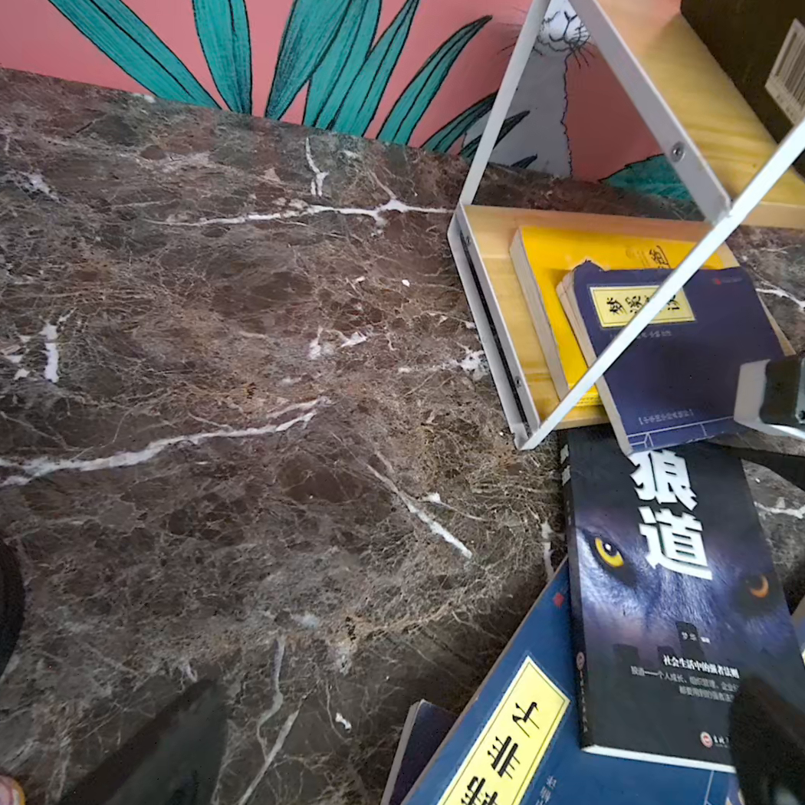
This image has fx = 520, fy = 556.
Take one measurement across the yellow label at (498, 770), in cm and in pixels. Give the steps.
Actual size ≈ 3.1 cm
Edge pixels: (467, 755), (527, 785)
Size in the image = √((527 - 467)² + (785 - 755)²) = 67 px
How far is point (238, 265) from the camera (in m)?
0.375
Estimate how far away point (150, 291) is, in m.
0.342
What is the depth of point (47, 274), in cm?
32.5
